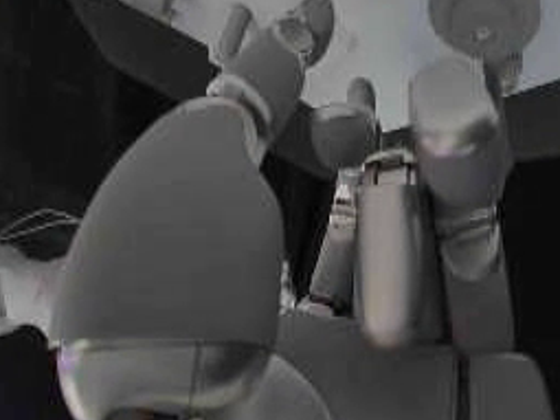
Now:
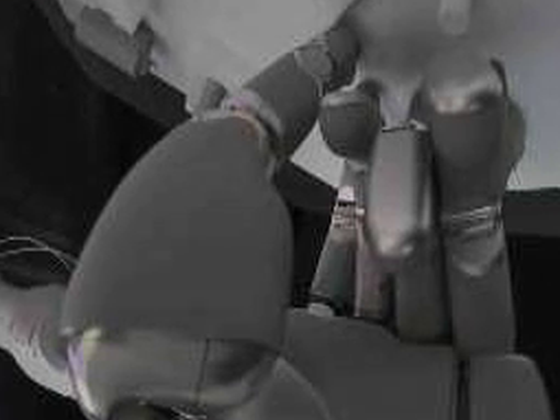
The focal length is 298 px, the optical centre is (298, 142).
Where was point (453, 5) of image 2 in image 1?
out of view
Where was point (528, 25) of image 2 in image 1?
out of view
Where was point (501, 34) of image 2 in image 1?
out of view
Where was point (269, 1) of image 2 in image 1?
out of view
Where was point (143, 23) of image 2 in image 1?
out of view
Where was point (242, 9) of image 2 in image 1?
out of view
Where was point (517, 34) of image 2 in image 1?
out of view
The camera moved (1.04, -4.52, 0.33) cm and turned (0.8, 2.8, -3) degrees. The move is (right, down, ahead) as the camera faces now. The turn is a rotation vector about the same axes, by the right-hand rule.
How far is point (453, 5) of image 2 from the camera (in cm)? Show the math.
Match in image 1: out of view, so can't triangulate
Depth by eye ≈ 7.6 cm
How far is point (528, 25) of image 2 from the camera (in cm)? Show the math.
Match in image 1: out of view, so can't triangulate
Depth by eye ≈ 8.0 cm
